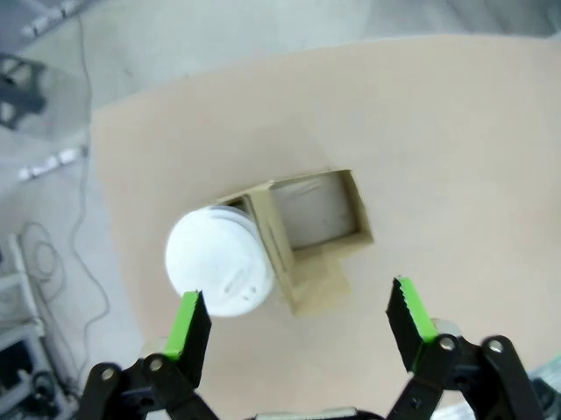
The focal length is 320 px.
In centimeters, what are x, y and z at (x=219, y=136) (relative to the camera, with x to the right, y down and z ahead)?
(-8.1, -10.5, 41.1)

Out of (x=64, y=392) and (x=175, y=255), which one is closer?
(x=175, y=255)

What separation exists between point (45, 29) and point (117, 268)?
1.548 metres

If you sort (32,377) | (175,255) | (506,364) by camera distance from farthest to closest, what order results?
1. (32,377)
2. (175,255)
3. (506,364)

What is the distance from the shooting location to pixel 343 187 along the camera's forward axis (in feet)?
1.336

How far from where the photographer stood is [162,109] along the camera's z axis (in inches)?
16.24

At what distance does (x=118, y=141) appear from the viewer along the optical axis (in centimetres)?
41.7

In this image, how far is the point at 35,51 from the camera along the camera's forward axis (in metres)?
1.328

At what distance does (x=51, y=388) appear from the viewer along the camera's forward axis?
1.283 metres

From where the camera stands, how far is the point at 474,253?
0.403 meters

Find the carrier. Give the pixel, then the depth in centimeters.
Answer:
[319, 228], 41.1 centimeters

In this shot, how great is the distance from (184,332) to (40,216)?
178.3 centimetres

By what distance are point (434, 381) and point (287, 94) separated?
392mm

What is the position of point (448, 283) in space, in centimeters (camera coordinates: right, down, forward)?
(24.1, 10.0, 40.8)

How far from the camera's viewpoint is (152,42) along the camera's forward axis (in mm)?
1292

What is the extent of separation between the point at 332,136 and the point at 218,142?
151 millimetres

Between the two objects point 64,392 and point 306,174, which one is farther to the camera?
point 64,392

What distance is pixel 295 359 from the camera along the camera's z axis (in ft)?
1.386
